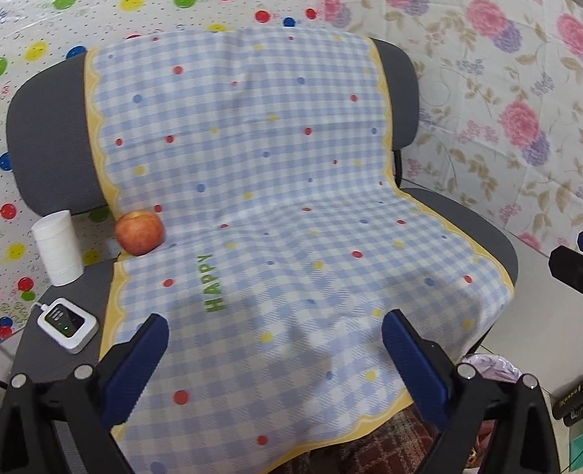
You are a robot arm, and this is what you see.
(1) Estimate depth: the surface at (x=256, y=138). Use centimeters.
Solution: ~44.1 cm
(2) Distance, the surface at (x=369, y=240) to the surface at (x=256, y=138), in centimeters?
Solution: ~25.6 cm
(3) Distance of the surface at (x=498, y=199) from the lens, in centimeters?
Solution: ~54.1 cm
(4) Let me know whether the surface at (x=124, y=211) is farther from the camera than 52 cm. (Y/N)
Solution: N
